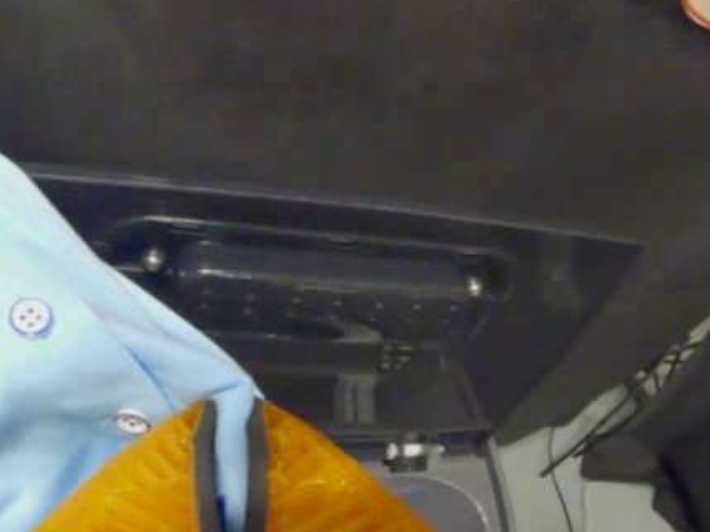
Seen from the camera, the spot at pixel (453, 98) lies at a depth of 15.4 in.
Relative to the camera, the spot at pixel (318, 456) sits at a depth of 4.4 in.
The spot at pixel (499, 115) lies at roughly 16.1 in from the camera.
